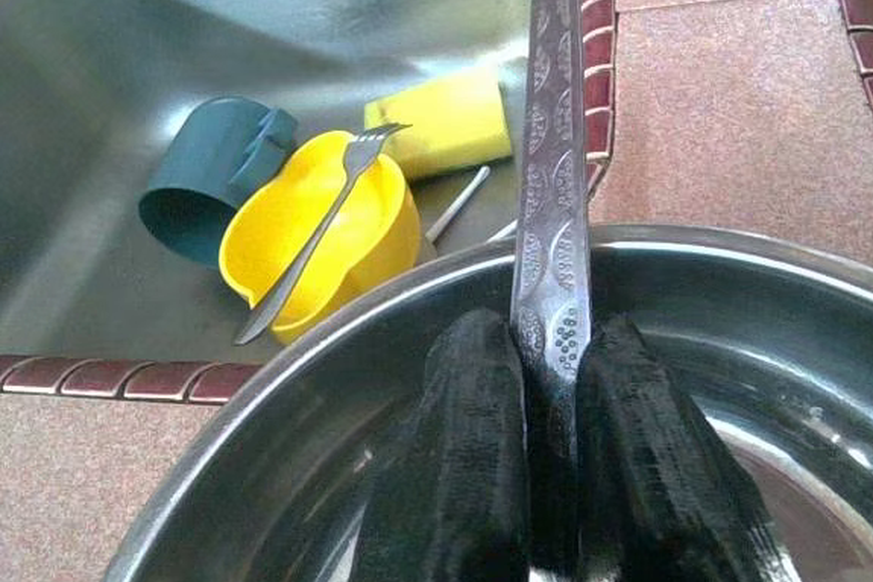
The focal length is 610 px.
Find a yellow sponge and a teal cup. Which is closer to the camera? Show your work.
Yellow sponge: pixel (442, 116), depth ≈ 39.9 cm
Teal cup: pixel (204, 175), depth ≈ 35.0 cm
Depths: 35.0 < 39.9
Answer: teal cup
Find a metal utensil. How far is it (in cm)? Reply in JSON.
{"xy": [551, 175], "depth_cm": 10.8}
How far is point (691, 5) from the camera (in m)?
0.193
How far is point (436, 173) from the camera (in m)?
0.398
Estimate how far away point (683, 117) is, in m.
0.166
